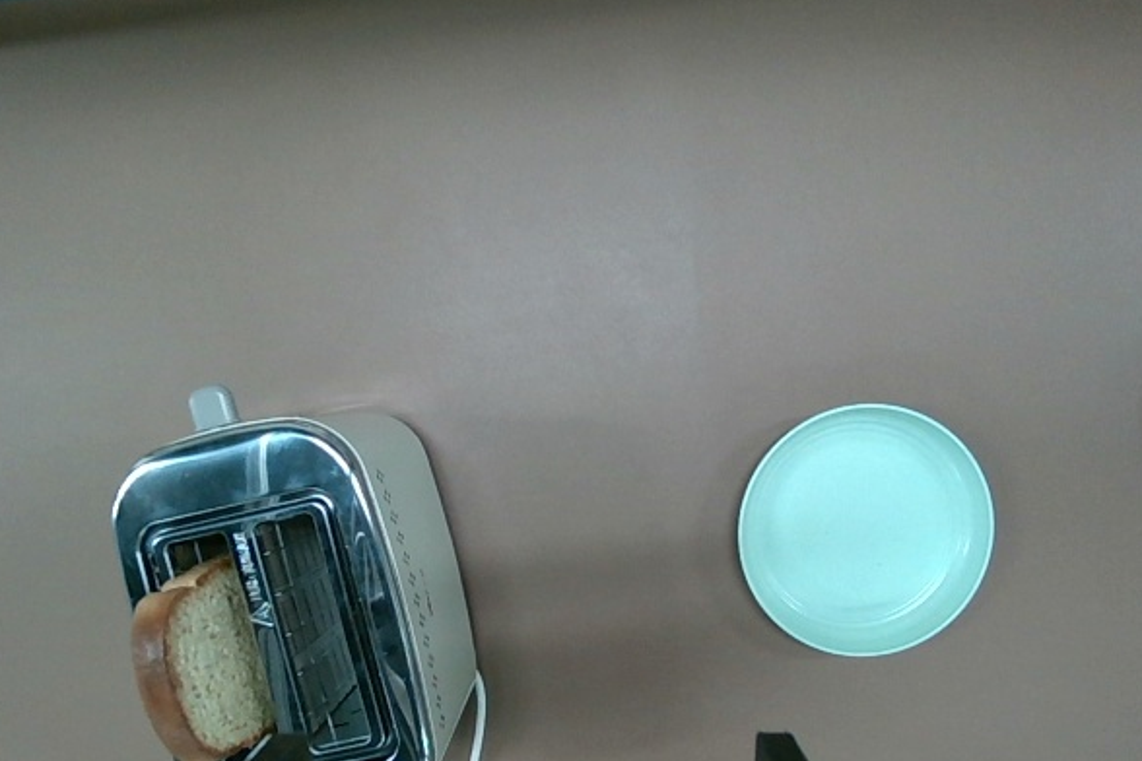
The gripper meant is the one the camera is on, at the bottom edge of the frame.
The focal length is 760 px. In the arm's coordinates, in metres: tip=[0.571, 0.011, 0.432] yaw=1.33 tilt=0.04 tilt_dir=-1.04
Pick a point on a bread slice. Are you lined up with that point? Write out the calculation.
Bread slice: at (202, 686)
Going straight down, the gripper lands at: (585, 476)
Error right in the image ≈ -0.205 m
Error up in the image ≈ -0.084 m
Image right, in the arm's axes = (cos(yaw), sin(yaw)) = (cos(1.33), sin(1.33)) = (0.238, 0.971)
Image up, in the arm's axes = (-sin(yaw), cos(yaw)) = (-0.971, 0.238)
Move = error right * image right + error up * image up = -0.205 * (0.238, 0.971) + (-0.084) * (-0.971, 0.238) = (0.033, -0.219) m
Goal = tip + move = (0.571, 0.011) + (0.033, -0.219) = (0.604, -0.208) m
Distance to move = sqrt(0.033^2 + (-0.219)^2) = 0.221 m
Lined up (within 0.02 m)? 0.221 >= 0.02, so no
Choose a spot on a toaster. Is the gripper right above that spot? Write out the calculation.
Toaster: at (325, 509)
Going straight down, the gripper lands at: (585, 476)
Error right in the image ≈ -0.143 m
Error up in the image ≈ 0.007 m (as if seen from straight overhead; perspective puts the point's pixel below the landing spot)
Image right, in the arm's axes = (cos(yaw), sin(yaw)) = (cos(1.33), sin(1.33)) = (0.238, 0.971)
Image up, in the arm's axes = (-sin(yaw), cos(yaw)) = (-0.971, 0.238)
Move = error right * image right + error up * image up = -0.143 * (0.238, 0.971) + 0.007 * (-0.971, 0.238) = (-0.041, -0.137) m
Goal = tip + move = (0.571, 0.011) + (-0.041, -0.137) = (0.530, -0.126) m
Distance to move = sqrt((-0.041)^2 + (-0.137)^2) = 0.143 m
Lined up (within 0.02 m)? 0.143 >= 0.02, so no
